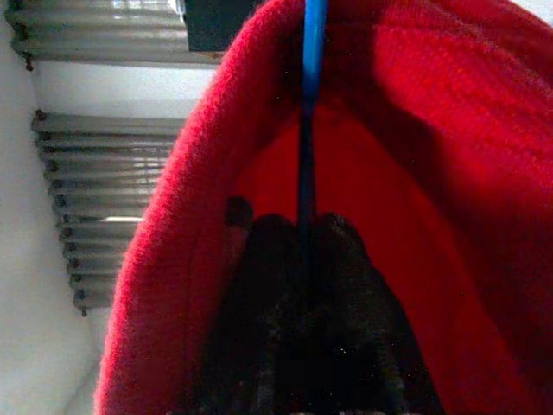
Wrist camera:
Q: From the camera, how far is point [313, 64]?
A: about 78 mm
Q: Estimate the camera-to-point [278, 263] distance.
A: about 67 mm
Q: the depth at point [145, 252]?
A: about 61 mm
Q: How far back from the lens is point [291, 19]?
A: about 71 mm
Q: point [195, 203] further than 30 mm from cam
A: yes
